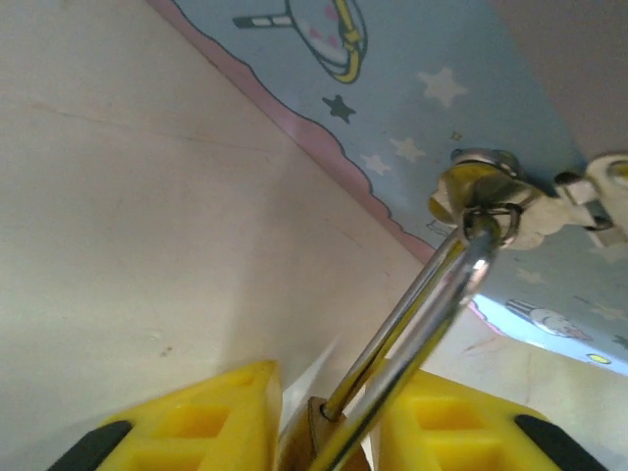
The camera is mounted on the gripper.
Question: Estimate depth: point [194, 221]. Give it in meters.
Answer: Roughly 0.084 m.

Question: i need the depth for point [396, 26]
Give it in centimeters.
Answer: Roughly 4.4 cm.

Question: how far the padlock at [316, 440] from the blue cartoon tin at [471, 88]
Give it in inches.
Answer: Roughly 2.6 in.

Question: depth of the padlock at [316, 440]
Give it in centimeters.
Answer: Roughly 7.4 cm.

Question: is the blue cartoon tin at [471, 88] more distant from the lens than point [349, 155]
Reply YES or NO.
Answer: NO.

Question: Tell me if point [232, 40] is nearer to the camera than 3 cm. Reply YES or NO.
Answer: NO.

